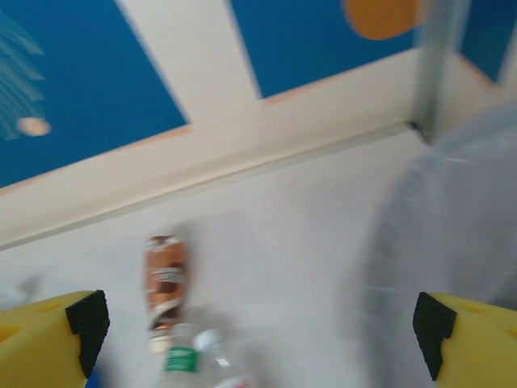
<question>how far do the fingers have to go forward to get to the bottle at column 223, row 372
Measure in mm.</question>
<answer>The bottle at column 223, row 372: 168 mm.</answer>
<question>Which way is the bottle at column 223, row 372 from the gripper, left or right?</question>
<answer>Left.</answer>
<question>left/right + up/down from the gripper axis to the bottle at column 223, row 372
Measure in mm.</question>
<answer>Move the gripper 43 mm to the left and 283 mm down.</answer>
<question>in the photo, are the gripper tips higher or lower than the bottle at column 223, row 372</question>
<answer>In the photo, the gripper tips appear higher than the bottle at column 223, row 372.</answer>
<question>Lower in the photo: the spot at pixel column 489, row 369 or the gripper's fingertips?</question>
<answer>In the photo, the spot at pixel column 489, row 369 appears lower than the gripper's fingertips.</answer>
